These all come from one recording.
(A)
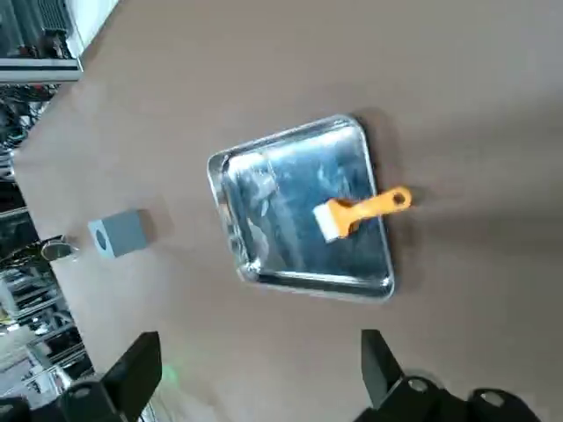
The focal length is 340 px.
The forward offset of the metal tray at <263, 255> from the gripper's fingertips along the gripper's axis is 357mm.
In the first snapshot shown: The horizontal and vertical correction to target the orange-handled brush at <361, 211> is 89mm right and 33mm up.
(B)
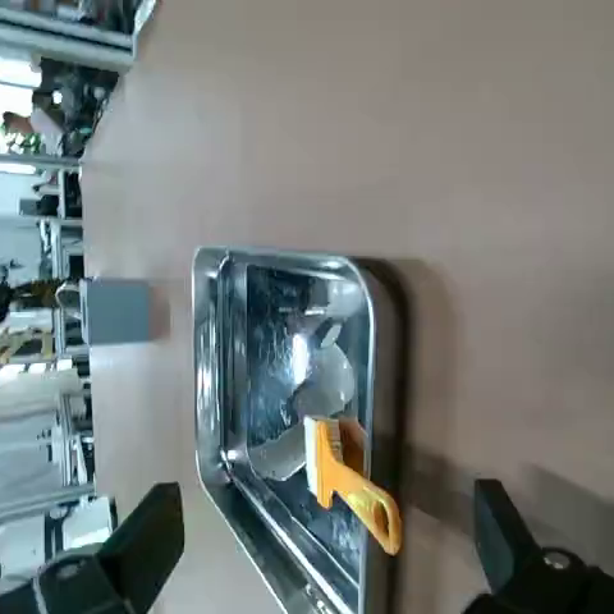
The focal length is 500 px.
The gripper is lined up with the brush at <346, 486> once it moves 3mm right and 28mm down.
